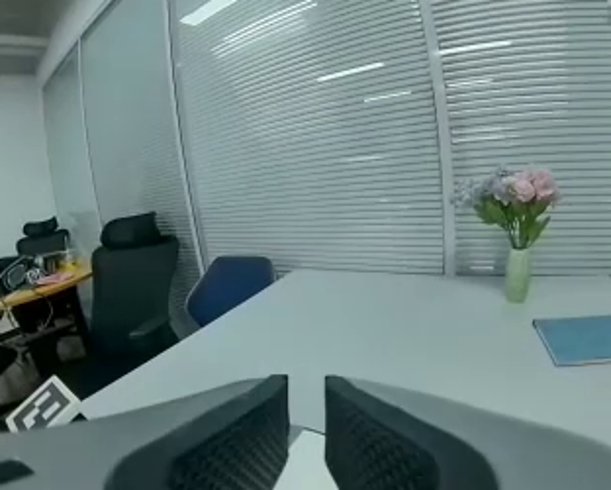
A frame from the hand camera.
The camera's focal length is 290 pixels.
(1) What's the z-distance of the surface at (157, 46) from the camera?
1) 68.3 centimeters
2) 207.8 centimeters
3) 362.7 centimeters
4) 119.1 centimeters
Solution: 4
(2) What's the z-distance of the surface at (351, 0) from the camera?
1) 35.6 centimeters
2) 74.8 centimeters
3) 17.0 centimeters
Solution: 2
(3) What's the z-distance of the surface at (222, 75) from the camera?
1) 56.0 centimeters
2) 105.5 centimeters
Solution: 2
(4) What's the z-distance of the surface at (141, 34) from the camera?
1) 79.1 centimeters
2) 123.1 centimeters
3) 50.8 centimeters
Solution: 2
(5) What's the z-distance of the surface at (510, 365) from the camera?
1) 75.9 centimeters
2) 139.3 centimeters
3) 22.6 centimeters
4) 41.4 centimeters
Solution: 4
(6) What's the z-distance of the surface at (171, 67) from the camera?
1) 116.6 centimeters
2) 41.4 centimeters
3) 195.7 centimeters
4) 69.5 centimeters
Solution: 1
